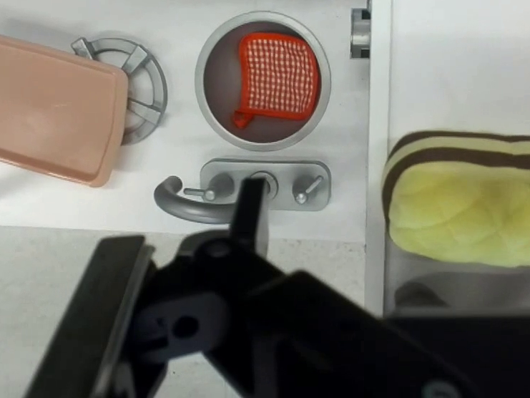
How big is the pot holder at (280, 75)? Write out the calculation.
Real size: about 10.3 cm
Opposite edges: (275, 117), (281, 34)
Apparent size = sqrt((281 - 275)^2 + (117 - 34)^2) = 83 px
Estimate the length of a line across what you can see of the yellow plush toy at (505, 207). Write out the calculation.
Real size: about 5.0 cm
Opposite edges: (502, 267), (510, 135)
Apparent size = sqrt((510 - 502)^2 + (267 - 135)^2) = 132 px
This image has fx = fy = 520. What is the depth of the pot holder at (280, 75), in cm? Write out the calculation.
Distance = focal length * real size / apparent size = 520 * 10.3 / 83 = 64.5 cm
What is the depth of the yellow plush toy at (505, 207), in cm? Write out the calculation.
Distance = focal length * real size / apparent size = 520 * 5.0 / 132 = 19.7 cm
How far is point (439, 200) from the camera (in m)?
0.189
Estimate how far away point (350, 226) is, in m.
0.630
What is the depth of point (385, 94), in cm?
23.1
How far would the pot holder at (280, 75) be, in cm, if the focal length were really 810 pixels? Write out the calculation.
Distance = focal length * real size / apparent size = 810 * 10.3 / 83 = 100.5 cm
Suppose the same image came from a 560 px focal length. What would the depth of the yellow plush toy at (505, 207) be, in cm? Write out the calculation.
Distance = focal length * real size / apparent size = 560 * 5.0 / 132 = 21.2 cm
